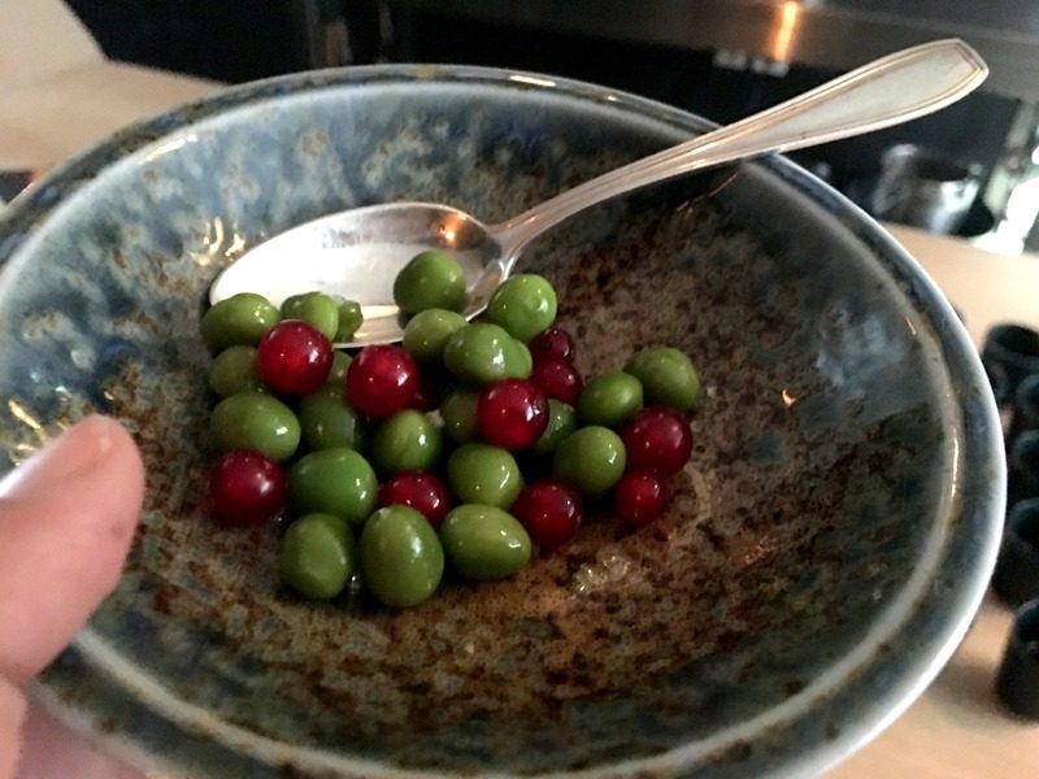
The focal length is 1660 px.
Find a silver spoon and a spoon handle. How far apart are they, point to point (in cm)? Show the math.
Silver spoon: pixel (495, 247), depth: about 29.1 cm
Spoon handle: pixel (781, 127), depth: about 28.7 cm
Gap in the image plane: about 5.3 cm
Depth gap = 29.1 - 28.7 = 0.4 cm
Straight-line distance = sqrt(gap in the image plane^2 + depth gap^2) = sqrt(5.3^2 + 0.4^2) = 5.3 cm
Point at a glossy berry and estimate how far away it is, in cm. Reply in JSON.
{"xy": [246, 488], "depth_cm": 24.5}
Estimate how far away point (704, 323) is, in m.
0.282
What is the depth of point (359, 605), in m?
0.243
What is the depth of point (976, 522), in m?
0.224
